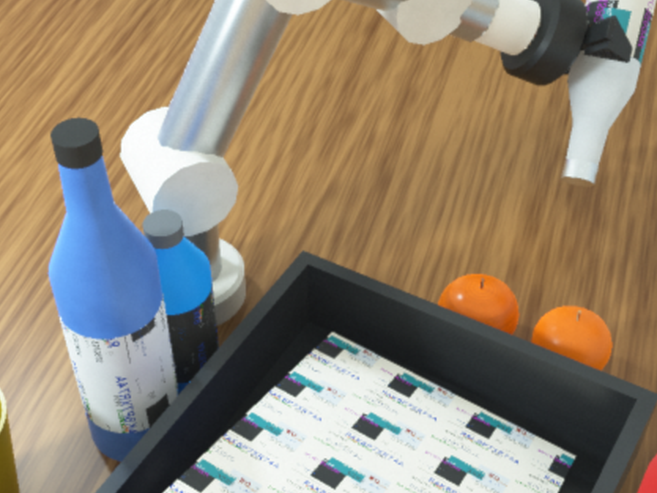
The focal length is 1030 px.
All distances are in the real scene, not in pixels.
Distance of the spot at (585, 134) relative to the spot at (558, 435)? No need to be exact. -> I'd say 0.29 m.
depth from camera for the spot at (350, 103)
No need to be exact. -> About 1.15 m.
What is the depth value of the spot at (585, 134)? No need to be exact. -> The camera is 0.97 m from the spot at (585, 134).
